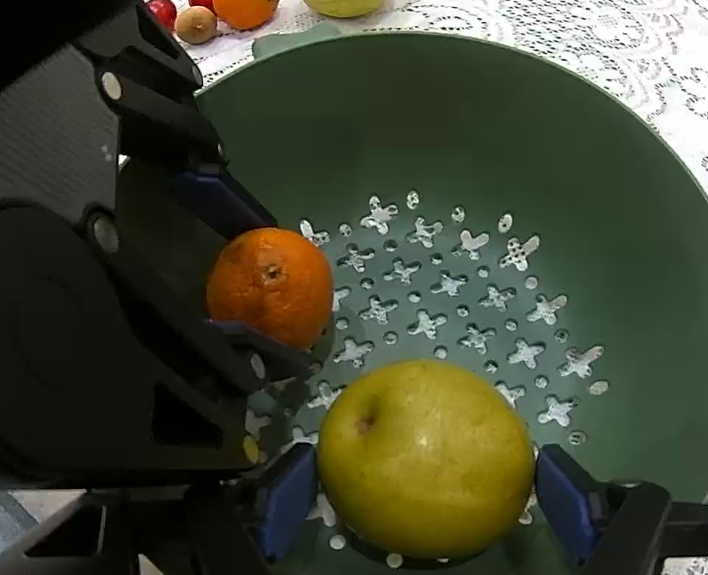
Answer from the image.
Q1. Checking: how far is the spot at pixel x=656, y=415 from my camera right now?
A1. 5.9 inches

Q2. For this photo, is the orange seen at x=268, y=296 or the yellow-green pear seen at x=424, y=459 closer to the camera?
A2. the yellow-green pear

Q3. Depth of the spot at pixel x=673, y=416 from the viewer?
A3. 5.5 inches

Q4. Estimate depth: the spot at pixel x=588, y=2.
A4. 13.4 inches

Q5. From the camera, how far is the spot at pixel x=424, y=267?
A5. 9.3 inches

